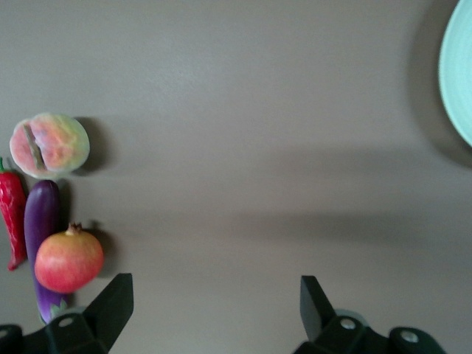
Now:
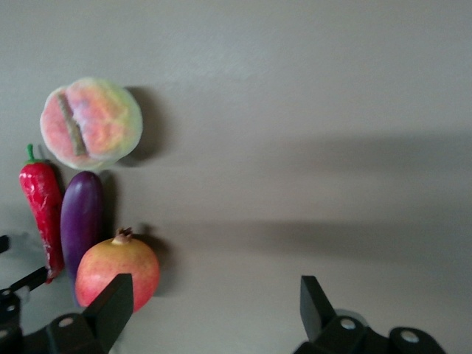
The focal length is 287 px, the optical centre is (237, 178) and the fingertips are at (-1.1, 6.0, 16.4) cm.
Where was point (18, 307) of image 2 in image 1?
out of view
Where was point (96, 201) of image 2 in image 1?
[53, 202]
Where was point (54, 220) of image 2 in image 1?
[19, 217]
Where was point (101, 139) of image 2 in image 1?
[55, 157]
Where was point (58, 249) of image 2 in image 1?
[22, 240]
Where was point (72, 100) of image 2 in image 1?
[34, 130]
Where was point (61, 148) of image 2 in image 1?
[25, 163]
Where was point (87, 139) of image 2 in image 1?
[45, 157]
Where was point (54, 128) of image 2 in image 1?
[21, 149]
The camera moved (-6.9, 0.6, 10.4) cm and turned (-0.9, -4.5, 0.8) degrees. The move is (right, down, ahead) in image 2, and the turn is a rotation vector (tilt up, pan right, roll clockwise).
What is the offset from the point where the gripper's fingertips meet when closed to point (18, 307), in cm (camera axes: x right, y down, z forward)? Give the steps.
Match in image 1: out of view, so can't triangulate
Depth by eye ≈ 28.8 cm
Right of the camera ≈ -22.4 cm
Down from the camera ≈ 13.2 cm
Offset = (right, down, depth) - fingertips = (-22.4, 13.2, 28.8) - (-1.1, 6.0, 16.4) = (-21.3, 7.2, 12.4) cm
Between the fingers? no
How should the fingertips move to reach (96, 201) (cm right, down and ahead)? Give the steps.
Match in image 1: (53, 202)
Lens distortion: small, but there's too little parallax to triangulate reliably
Depth by eye ≈ 28.0 cm
Right of the camera ≈ -14.0 cm
Down from the camera ≈ 2.3 cm
Offset = (right, down, depth) - fingertips = (-14.0, 2.3, 28.0) - (-1.1, 6.0, 16.4) = (-12.9, -3.7, 11.6) cm
Between the fingers? no
